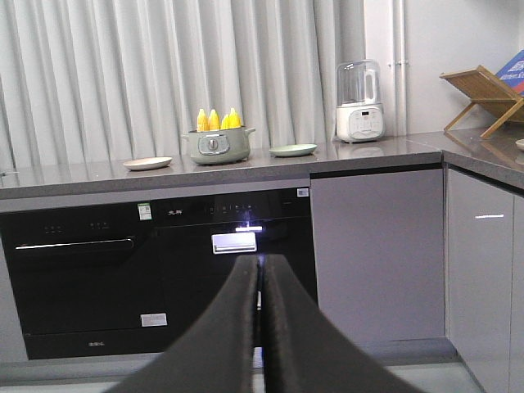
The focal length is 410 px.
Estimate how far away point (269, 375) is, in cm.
9.6
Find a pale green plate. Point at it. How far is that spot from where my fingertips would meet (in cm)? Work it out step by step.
Where the fingertips would meet: at (261, 284), depth ≈ 12.0 cm
Pale green plate: at (292, 150), depth ≈ 170.2 cm
Ahead = object depth - fingertip depth = 170.2 - 12.0 = 158.2 cm
Right of the fingertips ≈ 13.0 cm
Down from the fingertips ≈ -17.1 cm
Total distance = √(ahead² + right² + down²) = √(158.2² + 13.0² + (-17.1)²) = 159.7 cm
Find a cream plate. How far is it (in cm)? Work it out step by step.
Location: (147, 162)
Edges: (125, 166), (171, 161)
Size in the image = √((171 - 125)² + (166 - 161)²) = 46 px
Actual size ≈ 18.1 cm
Depth = focal length · actual size / size in the image = 410 · 18.1 / 46 = 161.3 cm
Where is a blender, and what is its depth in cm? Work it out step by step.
Location: (359, 101)
Edges: (354, 61), (361, 141)
Size in the image = √((361 - 354)² + (141 - 61)²) = 80 px
Actual size ≈ 36.0 cm
Depth = focal length · actual size / size in the image = 410 · 36.0 / 80 = 184.5 cm
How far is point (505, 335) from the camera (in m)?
1.104
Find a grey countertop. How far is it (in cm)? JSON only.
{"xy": [359, 151], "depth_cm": 157.1}
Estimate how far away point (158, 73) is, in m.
1.996
